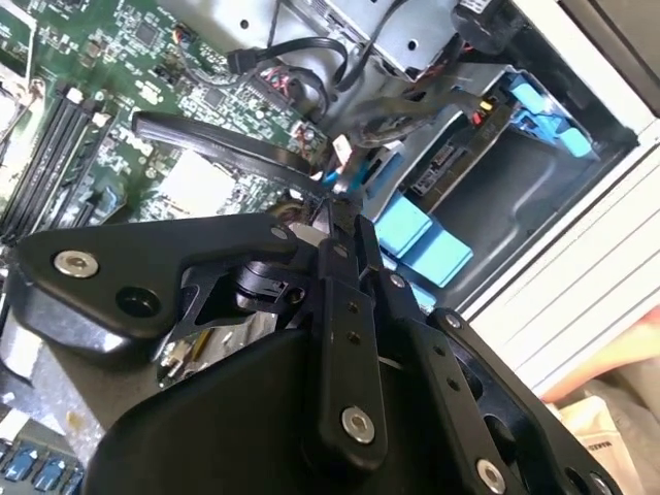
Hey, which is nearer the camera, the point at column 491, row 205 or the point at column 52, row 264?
point at column 52, row 264
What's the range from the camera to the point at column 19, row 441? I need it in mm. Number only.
291
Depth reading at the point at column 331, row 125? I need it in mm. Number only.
321
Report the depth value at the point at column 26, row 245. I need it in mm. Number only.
66
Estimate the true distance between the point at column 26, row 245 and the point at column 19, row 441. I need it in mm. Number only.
316
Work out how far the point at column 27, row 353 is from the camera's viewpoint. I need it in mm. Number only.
66
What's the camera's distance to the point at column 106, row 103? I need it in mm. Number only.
295
